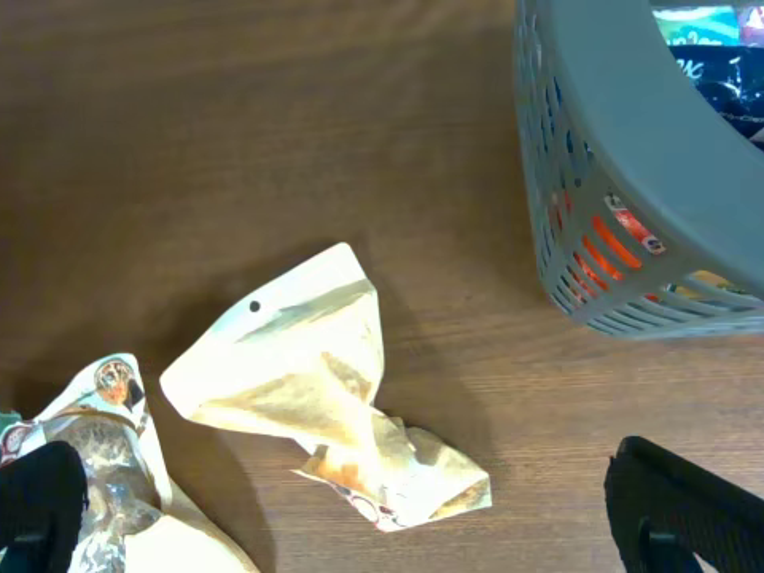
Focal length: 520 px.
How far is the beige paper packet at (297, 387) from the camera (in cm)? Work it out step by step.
Physical size ≈ 16.8 cm
Edges: (244, 299), (384, 529)
Apparent size = sqrt((384 - 244)^2 + (529 - 299)^2) = 269 px
Depth = focal length * physical size / apparent size = 520 * 16.8 / 269 = 32.5 cm
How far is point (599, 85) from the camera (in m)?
0.091
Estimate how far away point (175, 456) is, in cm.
36.7
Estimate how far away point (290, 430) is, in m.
0.299
